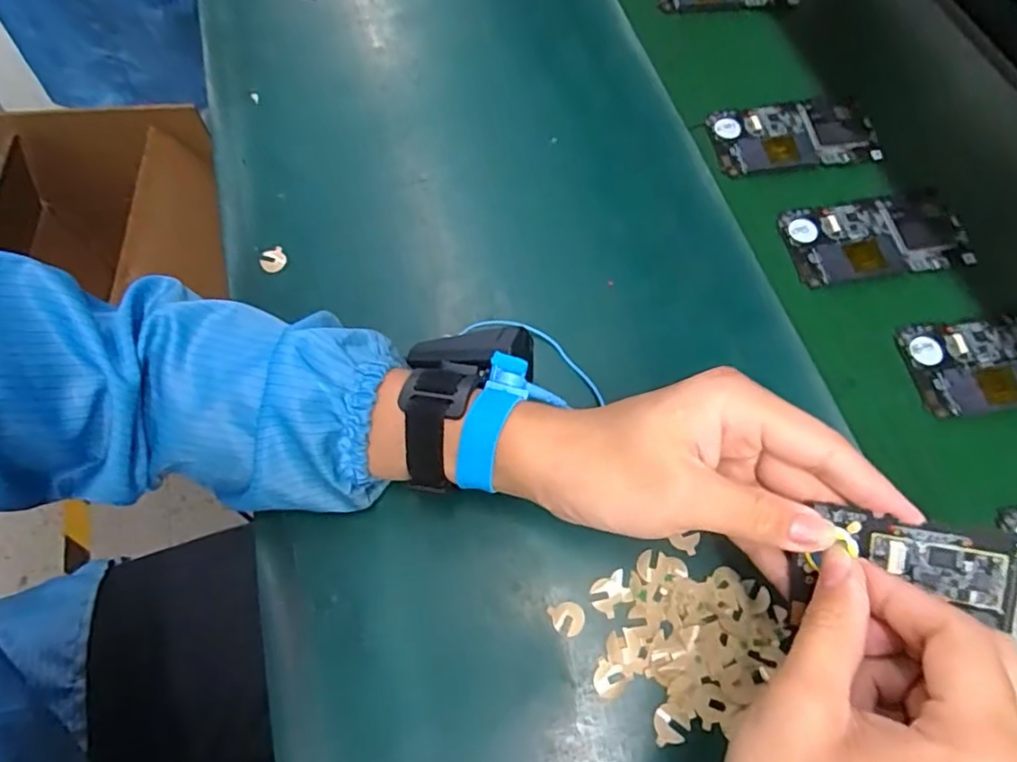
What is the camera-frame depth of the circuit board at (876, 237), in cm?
42.3
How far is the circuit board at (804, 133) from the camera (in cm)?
46.4
